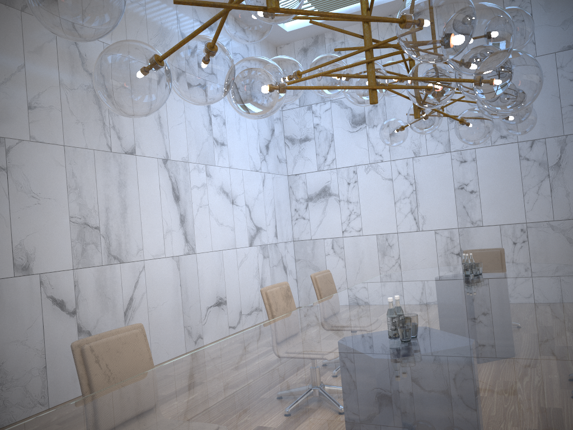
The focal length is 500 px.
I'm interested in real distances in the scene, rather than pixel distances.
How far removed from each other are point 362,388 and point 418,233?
22.4 ft

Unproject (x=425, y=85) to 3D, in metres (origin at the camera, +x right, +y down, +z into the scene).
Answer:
(0.76, -0.71, 2.73)

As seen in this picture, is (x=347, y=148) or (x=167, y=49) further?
(x=347, y=148)

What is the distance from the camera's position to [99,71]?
1.75 m

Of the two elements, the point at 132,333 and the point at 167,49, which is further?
the point at 167,49

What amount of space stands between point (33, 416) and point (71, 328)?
0.83 meters

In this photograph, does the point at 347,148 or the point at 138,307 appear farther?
the point at 347,148

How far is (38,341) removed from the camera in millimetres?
4558

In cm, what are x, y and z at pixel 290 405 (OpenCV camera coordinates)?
(1, 66, 173)

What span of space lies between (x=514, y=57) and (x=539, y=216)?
20.3ft

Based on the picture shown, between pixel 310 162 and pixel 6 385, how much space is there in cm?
624

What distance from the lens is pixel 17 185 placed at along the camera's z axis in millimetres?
4520

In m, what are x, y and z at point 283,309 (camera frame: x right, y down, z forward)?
(-0.03, 0.81, 4.22)

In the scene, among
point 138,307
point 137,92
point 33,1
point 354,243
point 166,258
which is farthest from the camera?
point 354,243

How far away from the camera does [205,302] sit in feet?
22.4

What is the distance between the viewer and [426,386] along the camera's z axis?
181 centimetres

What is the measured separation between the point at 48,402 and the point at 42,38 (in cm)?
349

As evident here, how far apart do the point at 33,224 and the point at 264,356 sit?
319 cm

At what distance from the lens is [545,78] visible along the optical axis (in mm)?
7475

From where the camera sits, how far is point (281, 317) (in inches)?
139

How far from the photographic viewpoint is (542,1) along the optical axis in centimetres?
748

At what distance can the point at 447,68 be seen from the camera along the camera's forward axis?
272cm

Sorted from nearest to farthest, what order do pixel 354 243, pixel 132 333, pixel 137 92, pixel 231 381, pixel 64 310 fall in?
1. pixel 137 92
2. pixel 231 381
3. pixel 132 333
4. pixel 64 310
5. pixel 354 243
